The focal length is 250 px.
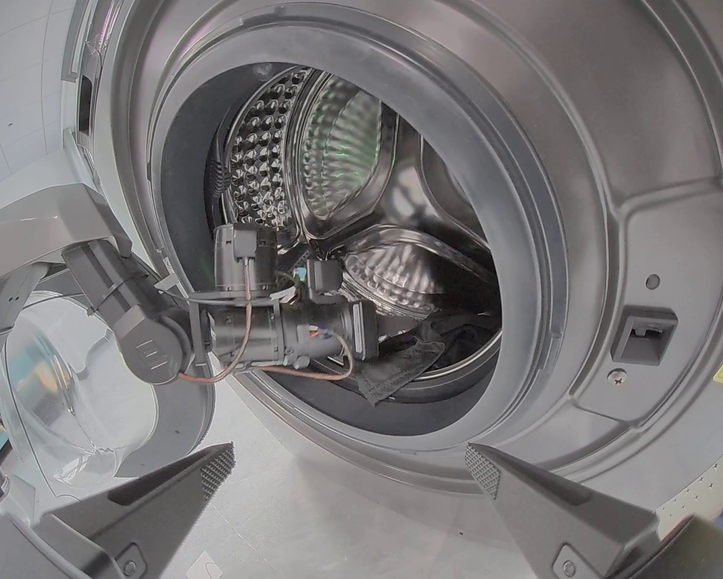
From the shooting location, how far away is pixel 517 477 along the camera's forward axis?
0.058 m

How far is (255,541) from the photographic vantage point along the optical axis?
0.336 meters

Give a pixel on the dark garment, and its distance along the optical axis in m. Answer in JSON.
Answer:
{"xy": [459, 336], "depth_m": 0.311}

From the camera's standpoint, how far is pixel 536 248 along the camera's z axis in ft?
0.221

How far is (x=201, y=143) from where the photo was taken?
161 mm

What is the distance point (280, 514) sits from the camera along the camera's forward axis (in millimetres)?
391

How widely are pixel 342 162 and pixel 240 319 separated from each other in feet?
1.088

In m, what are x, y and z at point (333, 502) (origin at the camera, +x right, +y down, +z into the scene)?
(-0.051, 0.439, 0.401)

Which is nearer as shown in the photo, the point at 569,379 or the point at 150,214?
the point at 569,379

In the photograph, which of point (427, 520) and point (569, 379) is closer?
point (569, 379)

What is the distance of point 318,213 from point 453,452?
0.462 m

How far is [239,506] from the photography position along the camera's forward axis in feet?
1.363

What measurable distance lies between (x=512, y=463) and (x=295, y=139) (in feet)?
1.684

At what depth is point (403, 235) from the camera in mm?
411

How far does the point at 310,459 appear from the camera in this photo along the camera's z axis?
420 mm

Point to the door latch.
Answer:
(644, 333)

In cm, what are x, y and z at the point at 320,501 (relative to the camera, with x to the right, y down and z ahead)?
(-8.0, 44.6, 40.8)

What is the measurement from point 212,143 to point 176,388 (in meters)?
0.302

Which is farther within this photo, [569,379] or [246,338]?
[246,338]
